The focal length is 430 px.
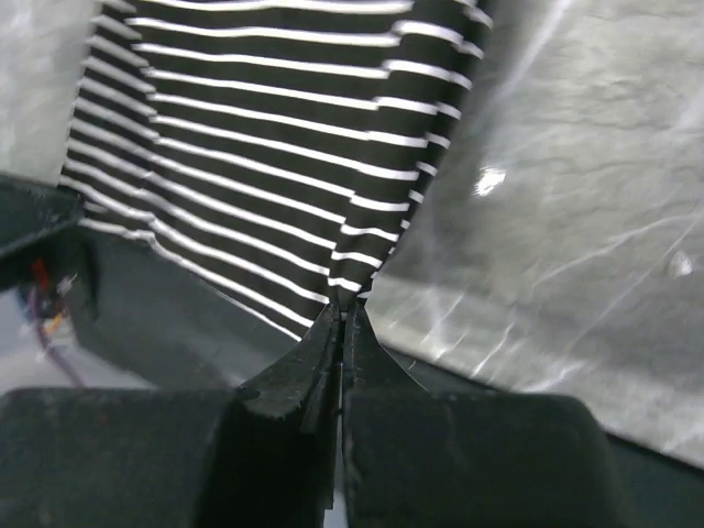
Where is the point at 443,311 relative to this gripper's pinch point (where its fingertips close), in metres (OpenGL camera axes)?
(0.042, -0.004, -0.042)

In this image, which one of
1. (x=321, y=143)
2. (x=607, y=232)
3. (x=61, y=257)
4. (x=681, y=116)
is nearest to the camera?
(x=681, y=116)

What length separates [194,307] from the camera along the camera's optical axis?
0.918 ft

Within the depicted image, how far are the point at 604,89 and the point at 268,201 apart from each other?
13.8 cm

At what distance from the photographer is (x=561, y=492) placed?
29 mm

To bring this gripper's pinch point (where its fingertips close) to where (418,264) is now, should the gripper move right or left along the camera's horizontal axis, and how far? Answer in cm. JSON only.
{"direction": "right", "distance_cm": 3.1}

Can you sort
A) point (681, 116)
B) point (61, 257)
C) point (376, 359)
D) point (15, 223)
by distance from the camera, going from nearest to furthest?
point (376, 359) < point (681, 116) < point (15, 223) < point (61, 257)

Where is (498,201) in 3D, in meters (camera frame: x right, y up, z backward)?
(0.052, 0.023, -0.162)

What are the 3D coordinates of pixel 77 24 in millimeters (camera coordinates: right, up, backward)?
(-162, 136, -245)

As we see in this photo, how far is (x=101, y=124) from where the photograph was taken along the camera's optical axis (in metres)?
0.216

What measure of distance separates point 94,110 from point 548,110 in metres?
0.210

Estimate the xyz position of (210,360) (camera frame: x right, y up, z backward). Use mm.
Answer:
(-100, -66, -288)

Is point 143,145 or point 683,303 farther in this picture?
point 143,145

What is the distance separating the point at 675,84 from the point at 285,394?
139 mm

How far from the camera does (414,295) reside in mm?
196

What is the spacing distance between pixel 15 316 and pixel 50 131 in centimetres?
23.6

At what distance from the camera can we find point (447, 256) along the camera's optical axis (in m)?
0.181

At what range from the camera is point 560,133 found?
0.144 metres

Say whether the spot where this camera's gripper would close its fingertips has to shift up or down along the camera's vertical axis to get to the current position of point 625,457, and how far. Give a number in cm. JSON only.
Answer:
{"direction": "down", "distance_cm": 5.9}

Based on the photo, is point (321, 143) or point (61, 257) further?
point (61, 257)

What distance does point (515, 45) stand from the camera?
142 mm

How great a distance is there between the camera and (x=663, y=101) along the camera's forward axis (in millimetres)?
128

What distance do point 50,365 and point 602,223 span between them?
1.644 ft

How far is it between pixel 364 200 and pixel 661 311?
0.360 ft

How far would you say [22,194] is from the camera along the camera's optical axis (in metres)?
0.201

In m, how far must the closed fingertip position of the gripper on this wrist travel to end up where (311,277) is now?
0.051

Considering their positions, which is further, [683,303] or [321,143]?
[321,143]
